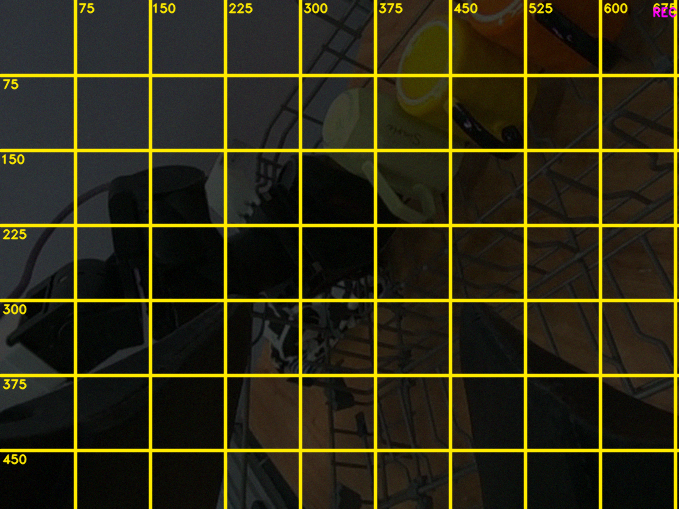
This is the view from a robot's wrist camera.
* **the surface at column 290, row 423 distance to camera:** 75.4 cm
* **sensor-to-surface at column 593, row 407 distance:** 7.6 cm
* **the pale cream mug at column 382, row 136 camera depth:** 48.0 cm
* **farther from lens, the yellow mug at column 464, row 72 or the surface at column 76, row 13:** The surface at column 76, row 13
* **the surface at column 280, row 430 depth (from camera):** 77.4 cm
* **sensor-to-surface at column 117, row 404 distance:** 8.2 cm
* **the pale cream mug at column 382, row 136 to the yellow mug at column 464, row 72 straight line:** 9.3 cm
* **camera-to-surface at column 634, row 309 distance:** 36.6 cm
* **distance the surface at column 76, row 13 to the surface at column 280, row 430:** 61.5 cm
